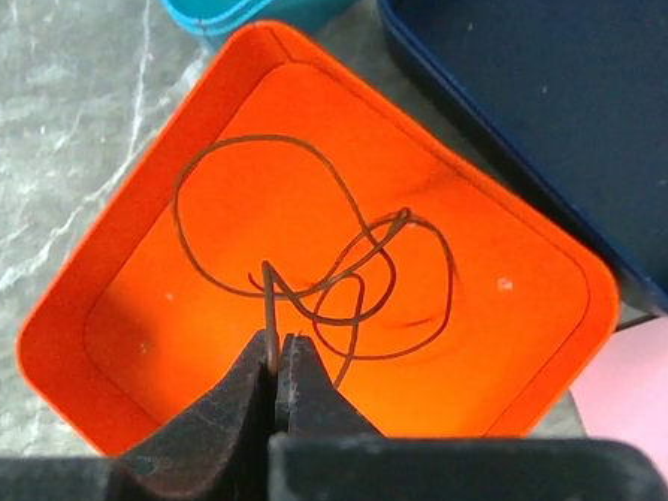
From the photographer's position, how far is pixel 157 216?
31.3 centimetres

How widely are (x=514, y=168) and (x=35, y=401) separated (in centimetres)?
26.2

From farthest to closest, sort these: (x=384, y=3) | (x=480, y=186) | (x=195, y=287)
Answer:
1. (x=195, y=287)
2. (x=480, y=186)
3. (x=384, y=3)

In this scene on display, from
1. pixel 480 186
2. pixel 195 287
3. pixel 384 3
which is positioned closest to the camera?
pixel 384 3

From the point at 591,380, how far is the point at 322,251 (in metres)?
0.13

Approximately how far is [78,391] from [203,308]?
6.8 centimetres

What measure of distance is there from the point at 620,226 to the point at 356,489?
0.928 feet

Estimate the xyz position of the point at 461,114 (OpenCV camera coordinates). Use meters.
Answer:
(0.051, -0.055, 0.267)

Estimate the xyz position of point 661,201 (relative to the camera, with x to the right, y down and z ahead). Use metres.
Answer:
(0.140, -0.021, 0.284)

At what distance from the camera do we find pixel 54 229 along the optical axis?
32.9 centimetres

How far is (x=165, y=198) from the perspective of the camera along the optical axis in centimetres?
30.6

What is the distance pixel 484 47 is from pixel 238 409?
246 mm

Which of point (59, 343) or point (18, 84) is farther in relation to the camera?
point (18, 84)

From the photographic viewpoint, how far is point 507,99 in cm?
29.4

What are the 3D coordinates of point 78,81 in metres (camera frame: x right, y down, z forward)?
(-0.131, -0.086, 0.328)

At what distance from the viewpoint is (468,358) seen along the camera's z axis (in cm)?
29.3

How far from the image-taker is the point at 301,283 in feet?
1.00

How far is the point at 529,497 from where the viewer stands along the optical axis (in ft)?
0.10

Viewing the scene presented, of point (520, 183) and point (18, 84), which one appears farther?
point (18, 84)

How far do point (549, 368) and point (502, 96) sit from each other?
12.1 centimetres

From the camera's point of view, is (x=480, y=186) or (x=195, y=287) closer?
(x=480, y=186)

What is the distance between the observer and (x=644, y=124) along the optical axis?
0.937ft

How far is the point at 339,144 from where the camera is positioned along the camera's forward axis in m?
0.30
